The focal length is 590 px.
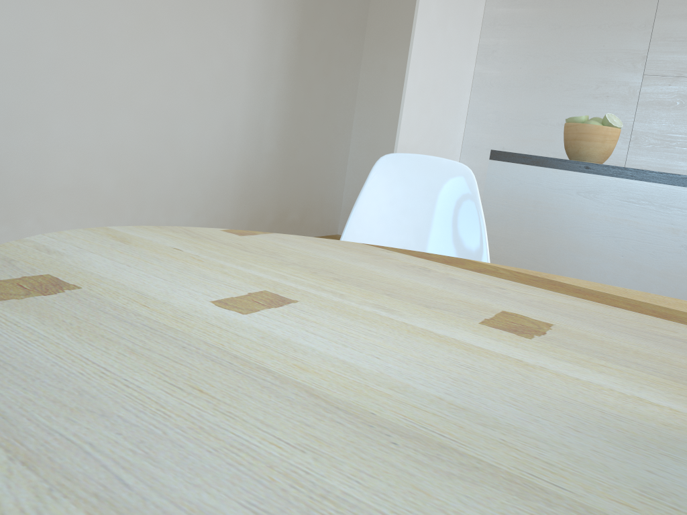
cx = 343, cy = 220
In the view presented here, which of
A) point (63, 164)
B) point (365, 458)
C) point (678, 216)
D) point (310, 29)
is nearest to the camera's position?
point (365, 458)

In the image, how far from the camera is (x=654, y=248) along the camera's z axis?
80.6 inches

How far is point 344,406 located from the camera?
42cm

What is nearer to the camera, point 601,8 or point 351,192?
point 601,8

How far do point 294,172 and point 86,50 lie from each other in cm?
204

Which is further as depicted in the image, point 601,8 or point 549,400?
point 601,8

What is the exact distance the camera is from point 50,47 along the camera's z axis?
10.1 ft

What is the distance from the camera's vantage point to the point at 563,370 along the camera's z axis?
0.56 meters

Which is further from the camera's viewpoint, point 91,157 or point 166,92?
point 166,92

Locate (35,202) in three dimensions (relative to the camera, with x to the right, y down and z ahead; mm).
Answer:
(-1641, -95, 3167)

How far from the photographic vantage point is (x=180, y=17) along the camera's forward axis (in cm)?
371

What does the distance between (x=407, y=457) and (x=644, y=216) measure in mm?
1977

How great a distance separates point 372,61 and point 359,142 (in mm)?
741

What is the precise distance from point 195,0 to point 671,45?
294 cm

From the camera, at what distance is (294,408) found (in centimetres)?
41

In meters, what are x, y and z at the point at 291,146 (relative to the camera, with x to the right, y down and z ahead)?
(-0.43, -0.60, 4.85)

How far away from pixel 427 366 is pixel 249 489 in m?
0.25

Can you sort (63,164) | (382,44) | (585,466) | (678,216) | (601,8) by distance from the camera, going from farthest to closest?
(382,44) → (601,8) → (63,164) → (678,216) → (585,466)

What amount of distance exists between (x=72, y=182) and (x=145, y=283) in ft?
9.76

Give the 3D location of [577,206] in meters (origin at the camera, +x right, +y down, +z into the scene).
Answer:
(0.86, -0.05, 2.18)

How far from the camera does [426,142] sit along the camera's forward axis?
3.83 m

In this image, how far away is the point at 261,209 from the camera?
470 centimetres

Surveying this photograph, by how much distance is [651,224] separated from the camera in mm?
2051
